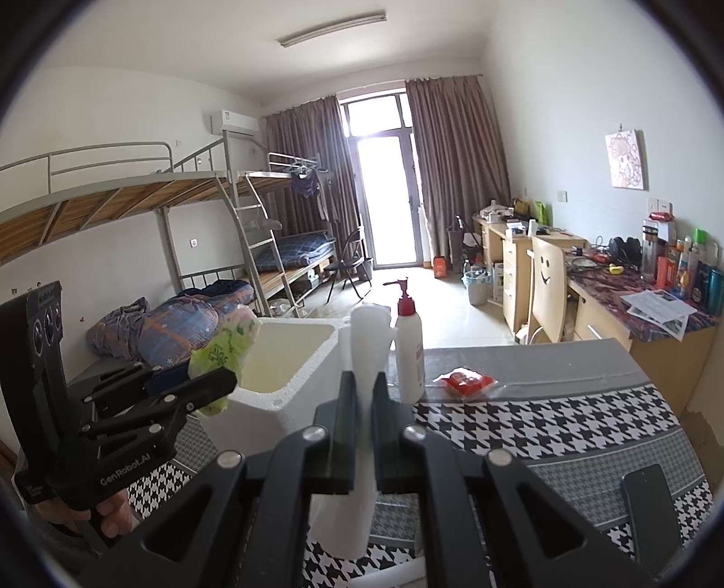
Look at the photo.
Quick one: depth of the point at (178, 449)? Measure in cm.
35.3

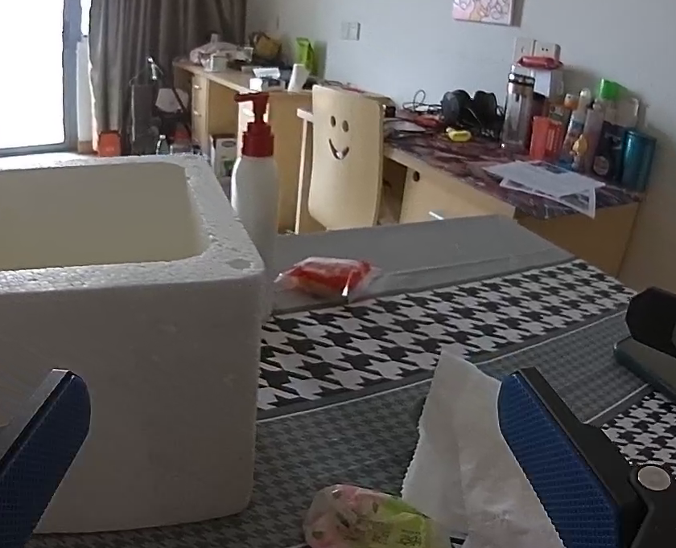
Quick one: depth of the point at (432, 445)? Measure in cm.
26.9

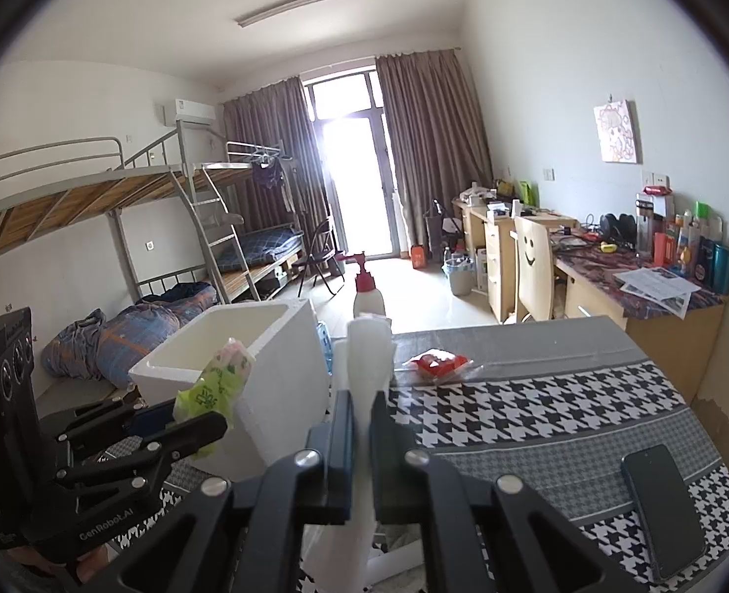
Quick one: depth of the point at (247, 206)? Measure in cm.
390.4

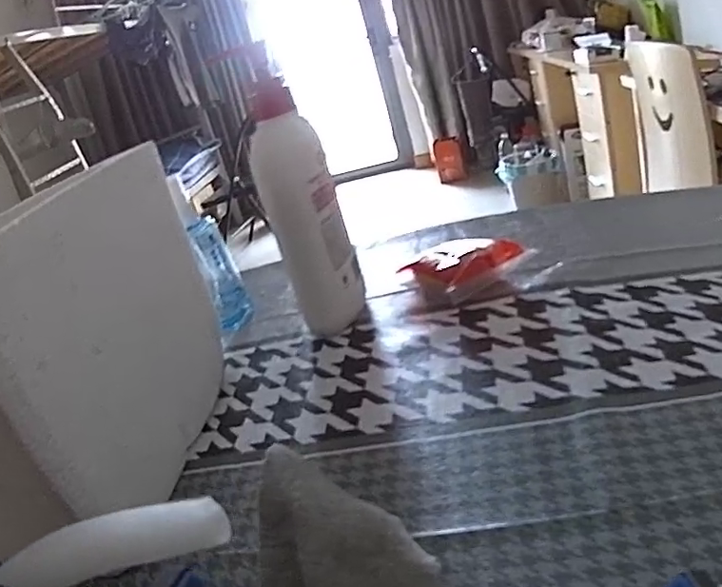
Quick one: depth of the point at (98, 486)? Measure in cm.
23.2

